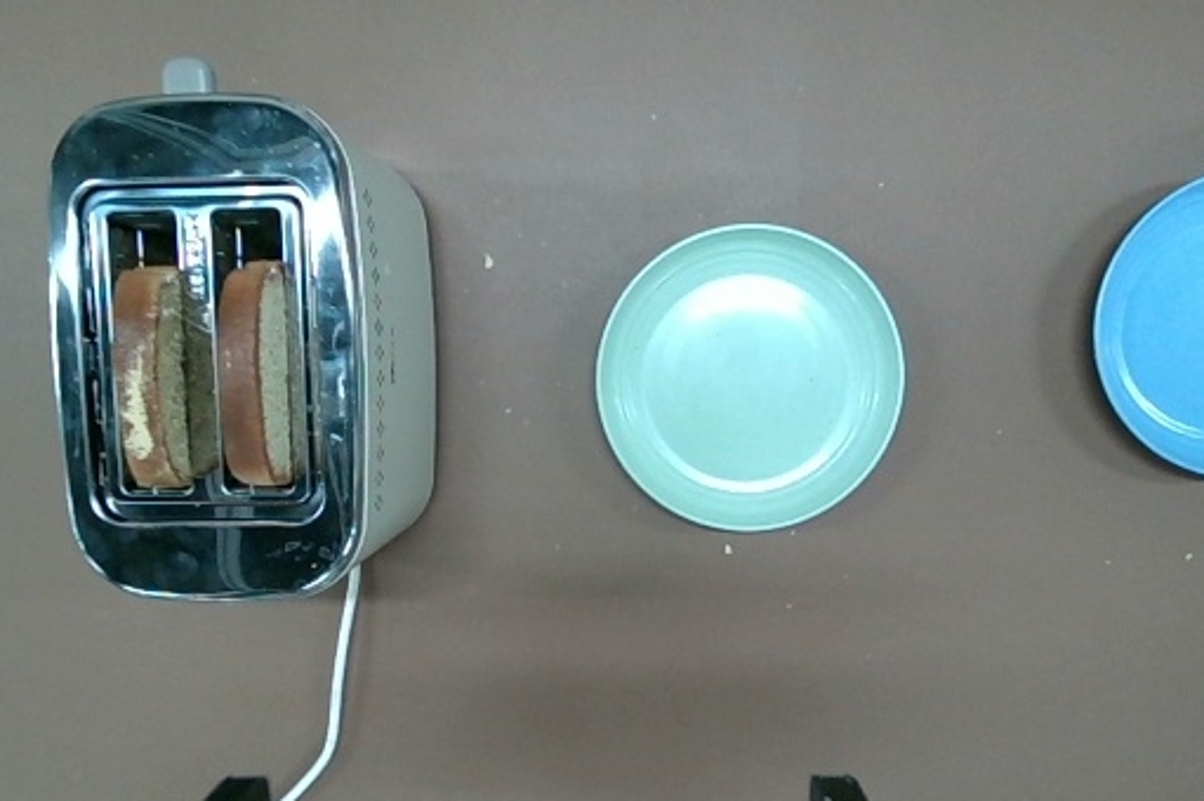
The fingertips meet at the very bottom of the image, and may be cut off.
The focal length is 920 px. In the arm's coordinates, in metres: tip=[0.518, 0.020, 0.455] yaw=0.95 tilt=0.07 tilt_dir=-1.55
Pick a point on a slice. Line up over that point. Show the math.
Slice: pixel (255, 293)
Spot straight below the gripper: (626, 458)
Error right in the image ~ -0.158 m
Error up in the image ~ 0.104 m
Image right, in the arm's axes = (cos(yaw), sin(yaw)) = (cos(0.95), sin(0.95)) = (0.582, 0.813)
Image up, in the arm's axes = (-sin(yaw), cos(yaw)) = (-0.813, 0.582)
Move = error right * image right + error up * image up = -0.158 * (0.582, 0.813) + 0.104 * (-0.813, 0.582) = (-0.177, -0.068) m
Goal = tip + move = (0.518, 0.020) + (-0.177, -0.068) = (0.341, -0.048) m
Distance to move = sqrt((-0.177)**2 + (-0.068)**2) = 0.190 m
Lined up already (within 0.02 m)? 0.190 >= 0.02, so no
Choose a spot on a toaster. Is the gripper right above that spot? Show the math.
Toaster: pixel (194, 180)
Spot straight below the gripper: (626, 458)
Error right in the image ~ -0.197 m
Error up in the image ~ 0.158 m
Image right, in the arm's axes = (cos(yaw), sin(yaw)) = (cos(0.95), sin(0.95)) = (0.582, 0.813)
Image up, in the arm's axes = (-sin(yaw), cos(yaw)) = (-0.813, 0.582)
Move = error right * image right + error up * image up = -0.197 * (0.582, 0.813) + 0.158 * (-0.813, 0.582) = (-0.243, -0.068) m
Goal = tip + move = (0.518, 0.020) + (-0.243, -0.068) = (0.275, -0.048) m
Distance to move = sqrt((-0.243)**2 + (-0.068)**2) = 0.252 m
Lined up (within 0.02 m)? 0.252 >= 0.02, so no
